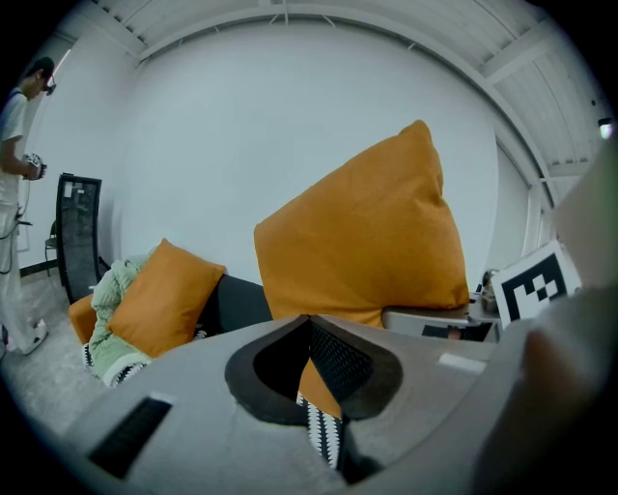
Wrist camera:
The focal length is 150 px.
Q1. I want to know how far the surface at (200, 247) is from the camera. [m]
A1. 0.711 m

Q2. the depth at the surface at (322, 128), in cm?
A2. 60.7 cm

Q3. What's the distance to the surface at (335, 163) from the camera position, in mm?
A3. 636 mm

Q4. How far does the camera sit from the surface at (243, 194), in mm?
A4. 666 mm

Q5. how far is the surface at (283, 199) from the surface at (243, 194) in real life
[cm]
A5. 20.4 cm

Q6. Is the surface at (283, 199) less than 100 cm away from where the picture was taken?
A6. yes

